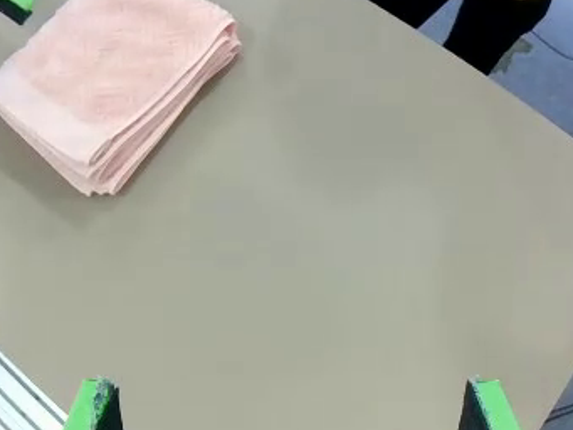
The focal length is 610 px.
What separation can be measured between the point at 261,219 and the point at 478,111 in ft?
0.938

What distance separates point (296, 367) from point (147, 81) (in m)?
0.337

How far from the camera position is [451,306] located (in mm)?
614

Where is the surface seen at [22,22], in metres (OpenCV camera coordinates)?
(-0.311, -0.229, 0.649)

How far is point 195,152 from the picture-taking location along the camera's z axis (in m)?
0.661

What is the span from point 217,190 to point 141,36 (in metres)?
0.194

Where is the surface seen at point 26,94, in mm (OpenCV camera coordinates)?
(-283, -132, 613)

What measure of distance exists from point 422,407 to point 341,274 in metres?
0.159

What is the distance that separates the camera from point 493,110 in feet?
2.259

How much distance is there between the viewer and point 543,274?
0.628 m

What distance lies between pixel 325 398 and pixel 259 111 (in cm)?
32.0

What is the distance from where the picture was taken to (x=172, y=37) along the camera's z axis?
646mm

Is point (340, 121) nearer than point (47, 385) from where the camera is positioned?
No

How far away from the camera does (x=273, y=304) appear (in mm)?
610

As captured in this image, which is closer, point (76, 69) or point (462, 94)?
point (76, 69)

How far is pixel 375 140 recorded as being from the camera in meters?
0.671

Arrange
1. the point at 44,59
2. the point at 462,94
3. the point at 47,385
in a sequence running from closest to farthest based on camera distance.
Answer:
the point at 47,385 → the point at 44,59 → the point at 462,94

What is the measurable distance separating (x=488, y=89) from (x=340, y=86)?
18.1cm

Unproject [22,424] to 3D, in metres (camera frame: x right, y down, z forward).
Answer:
(-0.338, 0.268, 0.700)

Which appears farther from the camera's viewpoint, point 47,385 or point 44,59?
point 44,59

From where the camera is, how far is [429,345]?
601 mm

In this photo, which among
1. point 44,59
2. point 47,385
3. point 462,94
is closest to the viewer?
point 47,385

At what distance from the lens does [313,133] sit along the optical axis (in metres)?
0.671
